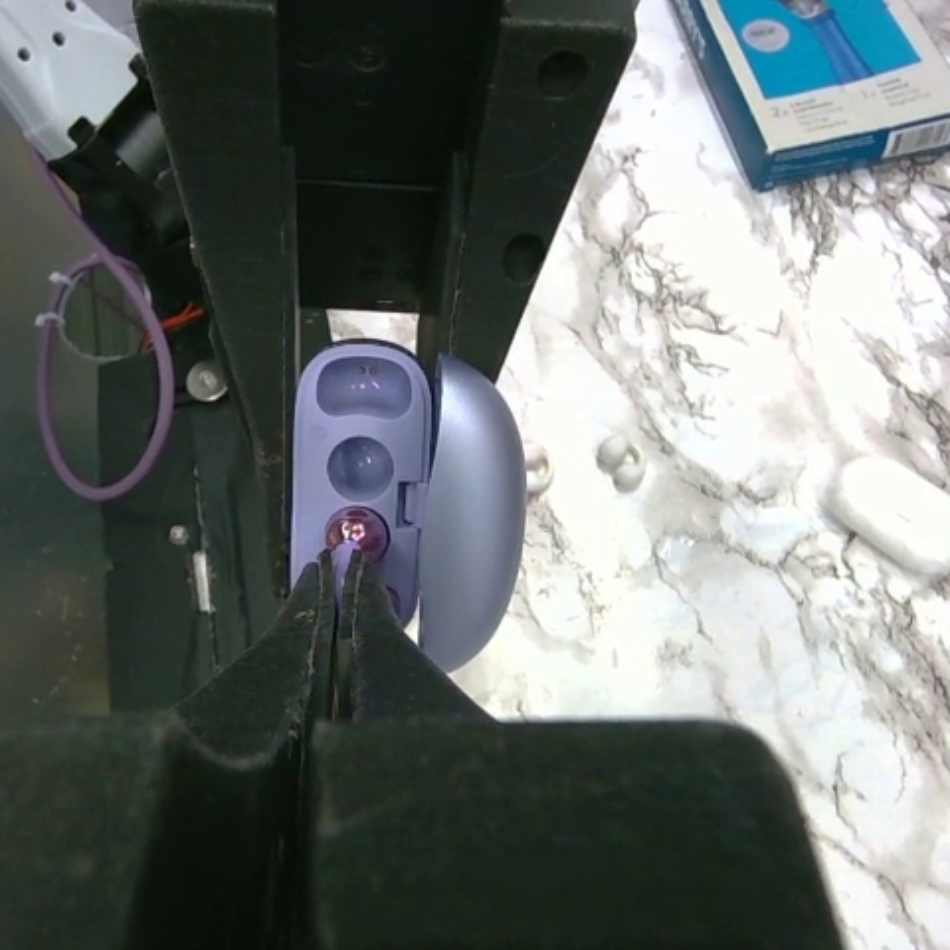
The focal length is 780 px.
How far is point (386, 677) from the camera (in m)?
0.090
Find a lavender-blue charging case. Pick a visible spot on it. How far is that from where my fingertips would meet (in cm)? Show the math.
Where the fingertips would meet: at (345, 582), depth: about 14.9 cm
Lavender-blue charging case: at (400, 446), depth: about 15.4 cm
Forward = object depth - fingertip depth = 15.4 - 14.9 = 0.5 cm
Right of the fingertips: about 1.1 cm
Down from the fingertips: about -2.6 cm
Straight-line distance = sqrt(forward^2 + right^2 + down^2) = sqrt(0.5^2 + 1.1^2 + (-2.6)^2) = 2.9 cm
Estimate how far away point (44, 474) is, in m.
0.492
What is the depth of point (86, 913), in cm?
3.1
